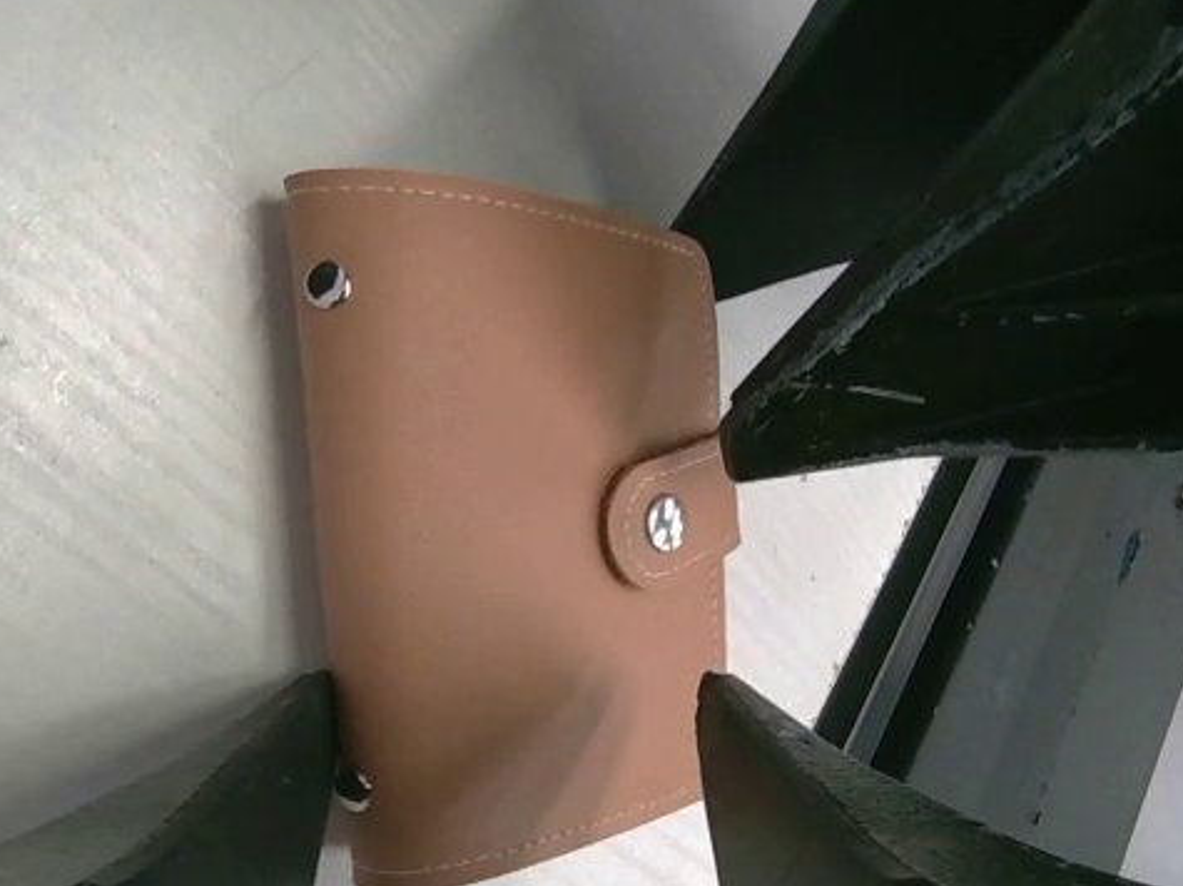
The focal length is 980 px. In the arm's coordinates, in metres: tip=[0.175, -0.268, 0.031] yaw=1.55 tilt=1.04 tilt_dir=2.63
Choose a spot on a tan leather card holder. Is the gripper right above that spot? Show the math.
Tan leather card holder: pixel (526, 511)
Going straight down, the gripper lands at: (510, 694)
Offset right in the picture ~ 0.003 m
Offset up in the picture ~ 0.028 m
Picture right, in the arm's axes = (cos(yaw), sin(yaw)) = (cos(1.55), sin(1.55)) = (0.021, 1.000)
Picture up, in the arm's axes = (-sin(yaw), cos(yaw)) = (-1.000, 0.021)
Move = offset right * picture right + offset up * picture up = 0.003 * (0.021, 1.000) + 0.028 * (-1.000, 0.021) = (-0.028, 0.004) m
Target = tip + move = (0.175, -0.268) + (-0.028, 0.004) = (0.147, -0.264) m
Length of the move = sqrt((-0.028)**2 + 0.004**2) = 0.028 m
Lined up (within 0.02 m)? 0.028 >= 0.02, so no
